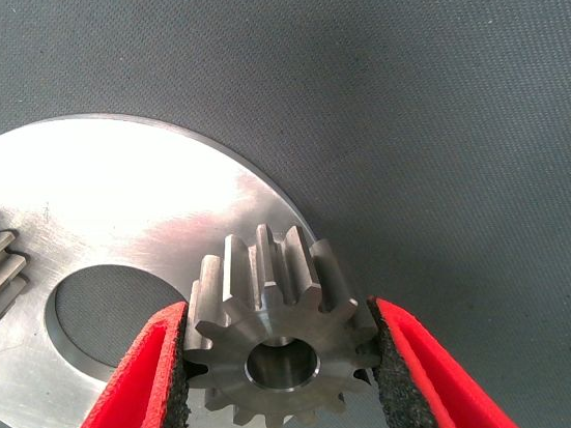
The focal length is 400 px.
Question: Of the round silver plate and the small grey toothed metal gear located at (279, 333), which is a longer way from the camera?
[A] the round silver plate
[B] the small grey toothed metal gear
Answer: A

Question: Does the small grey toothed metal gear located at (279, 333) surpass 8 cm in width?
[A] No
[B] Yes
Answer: A

